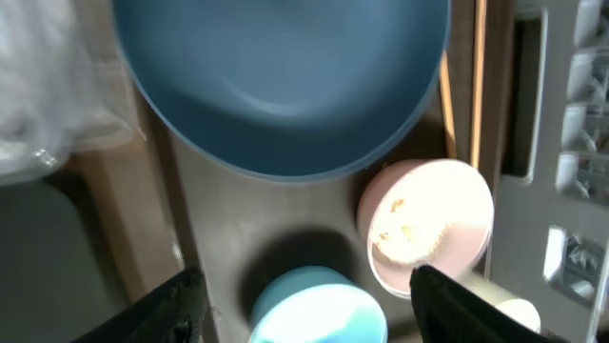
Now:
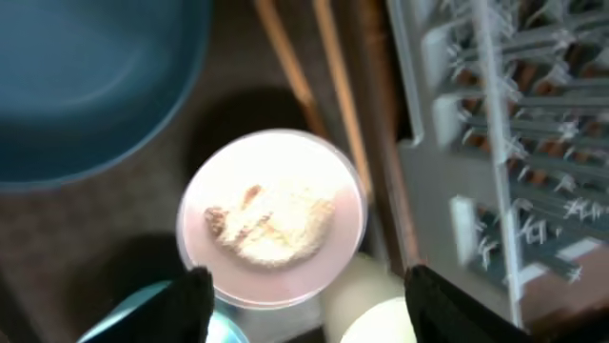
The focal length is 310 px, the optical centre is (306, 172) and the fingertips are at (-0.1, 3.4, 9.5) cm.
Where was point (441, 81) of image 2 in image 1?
[571, 142]
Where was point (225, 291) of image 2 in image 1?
[379, 278]
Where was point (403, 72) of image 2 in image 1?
[533, 127]
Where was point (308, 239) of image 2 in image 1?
[429, 248]
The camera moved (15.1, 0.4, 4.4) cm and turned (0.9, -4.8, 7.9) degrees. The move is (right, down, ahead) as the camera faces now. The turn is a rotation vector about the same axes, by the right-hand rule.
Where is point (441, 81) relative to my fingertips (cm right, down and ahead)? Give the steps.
In image 1: (571, 142)
Lens distortion: small
Corrected for the turn = (571, 142) rotated by (-0.9, 4.8, -7.9) degrees = (612, 104)
Parallax in x = 612 - 441 = 171 px
Pixels from centre = 612 - 306 = 306 px
Depth = (focal length * move right - pixels from centre * move ahead) / parallax = (310 * 15.1 - 306 * 4.4) / 171 = (4681 - 1346.4) / 171 = 3334.6 / 171 = 19.5 cm
Right of the camera = (x - centre x) * depth / focal length = (441 - 306) * 19.5 / 310 = 8.5 cm
Down from the camera = (y - centre y) * depth / focal length = (81 - 172) * 19.5 / 310 = -5.7 cm
Offset = (right, down, depth) - fingertips = (8.5, -5.7, 19.5) - (-0.1, 3.4, 9.5) = (8.6, -9.1, 10.0) cm
Between the fingers? no
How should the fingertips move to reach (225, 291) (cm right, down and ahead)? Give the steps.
In image 1: (379, 278)
Lens distortion: small
Corrected for the turn = (379, 278) rotated by (-0.9, 4.8, -7.9) degrees = (422, 273)
Parallax in x = 422 - 225 = 197 px
Pixels from centre = 422 - 306 = 116 px
Depth = (focal length * move right - pixels from centre * move ahead) / parallax = (310 * 15.1 - 116 * 4.4) / 197 = (4681 - 510.4) / 197 = 4170.6 / 197 = 21.2 cm
Right of the camera = (x - centre x) * depth / focal length = (225 - 306) * 21.2 / 310 = -5.5 cm
Down from the camera = (y - centre y) * depth / focal length = (291 - 172) * 21.2 / 310 = 8.1 cm
Offset = (right, down, depth) - fingertips = (-5.5, 8.1, 21.2) - (-0.1, 3.4, 9.5) = (-5.4, 4.7, 11.7) cm
Between the fingers? no
